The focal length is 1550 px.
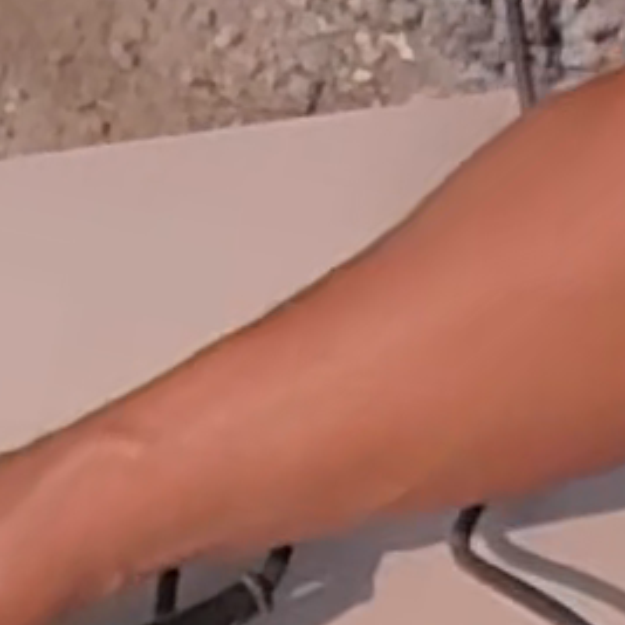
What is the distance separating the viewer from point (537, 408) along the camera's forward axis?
342 mm

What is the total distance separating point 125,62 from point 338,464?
30.8 cm

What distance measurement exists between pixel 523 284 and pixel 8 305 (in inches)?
9.98

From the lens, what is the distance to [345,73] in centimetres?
63.3

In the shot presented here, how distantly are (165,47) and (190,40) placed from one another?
0.011 meters

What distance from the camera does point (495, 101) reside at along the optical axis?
59.1cm

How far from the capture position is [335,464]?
1.157 ft

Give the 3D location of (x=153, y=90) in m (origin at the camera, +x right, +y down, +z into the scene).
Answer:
(-0.063, -0.089, 0.614)

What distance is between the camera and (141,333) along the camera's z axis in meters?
0.541

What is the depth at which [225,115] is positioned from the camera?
0.614 m

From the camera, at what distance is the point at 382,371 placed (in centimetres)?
34.2

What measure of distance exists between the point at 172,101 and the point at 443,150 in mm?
114

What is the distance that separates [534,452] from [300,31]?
1.061 feet

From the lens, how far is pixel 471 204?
13.65 inches

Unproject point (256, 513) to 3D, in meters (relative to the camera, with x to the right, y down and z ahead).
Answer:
(-0.013, 0.046, 0.363)

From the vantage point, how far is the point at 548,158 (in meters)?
0.339

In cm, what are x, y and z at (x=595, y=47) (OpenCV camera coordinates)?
(11.5, -10.7, 62.2)
